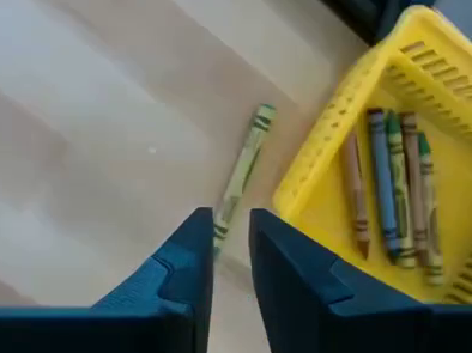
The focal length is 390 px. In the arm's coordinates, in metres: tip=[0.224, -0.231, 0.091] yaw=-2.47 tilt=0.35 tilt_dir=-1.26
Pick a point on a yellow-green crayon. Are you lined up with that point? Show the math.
Yellow-green crayon: pixel (242, 171)
Spot straight below the gripper: (199, 193)
Gap right in the picture ≈ 0.023 m
Gap up in the picture ≈ 0.011 m
Picture right, in the arm's axes = (cos(yaw), sin(yaw)) = (cos(-2.47), sin(-2.47)) = (-0.783, -0.622)
Picture up, in the arm's axes = (-sin(yaw), cos(yaw)) = (0.622, -0.783)
Move = gap right × picture right + gap up × picture up = 0.023 × (-0.783, -0.622) + 0.011 × (0.622, -0.783) = (-0.011, -0.023) m
Goal = tip + move = (0.224, -0.231) + (-0.011, -0.023) = (0.213, -0.254) m
Distance to move = √((-0.011)² + (-0.023)²) = 0.025 m
Lined up (within 0.02 m)? 0.025 ≥ 0.02, so no
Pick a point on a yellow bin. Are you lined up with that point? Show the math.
Yellow bin: pixel (336, 140)
Spot straight below the gripper: (199, 193)
Gap right in the picture ≈ 0.052 m
Gap up in the picture ≈ 0.027 m
Picture right, in the arm's axes = (cos(yaw), sin(yaw)) = (cos(-2.47), sin(-2.47)) = (-0.783, -0.622)
Picture up, in the arm's axes = (-sin(yaw), cos(yaw)) = (0.622, -0.783)
Move = gap right × picture right + gap up × picture up = 0.052 × (-0.783, -0.622) + 0.027 × (0.622, -0.783) = (-0.024, -0.053) m
Goal = tip + move = (0.224, -0.231) + (-0.024, -0.053) = (0.200, -0.284) m
Distance to move = √((-0.024)² + (-0.053)²) = 0.058 m
Lined up (within 0.02 m)? 0.058 ≥ 0.02, so no
